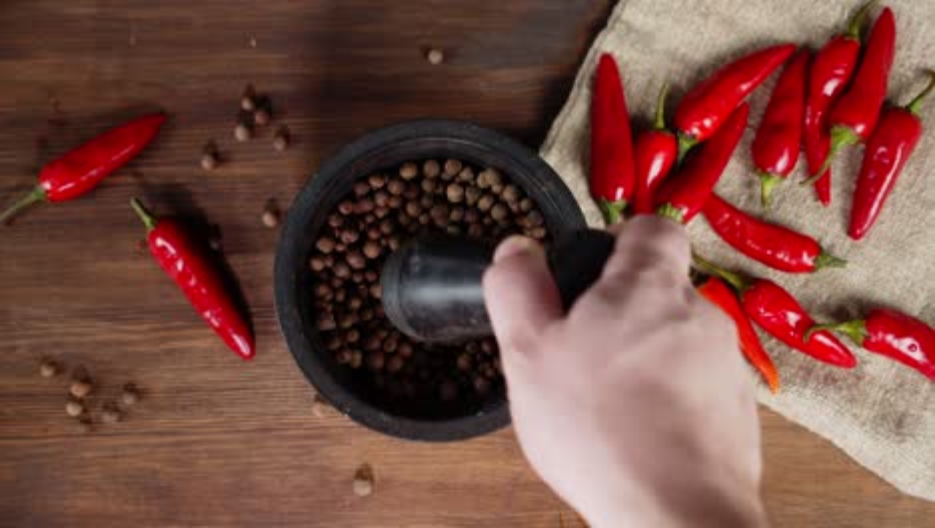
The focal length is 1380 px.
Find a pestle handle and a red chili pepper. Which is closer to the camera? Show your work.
Pestle handle: at (456, 283), depth ≈ 45.1 cm
Red chili pepper: at (610, 143), depth ≈ 56.7 cm
Compare the depths: 45.1 < 56.7
Answer: pestle handle
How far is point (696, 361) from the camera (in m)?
0.382
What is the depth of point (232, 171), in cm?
59.2
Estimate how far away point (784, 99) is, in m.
0.577
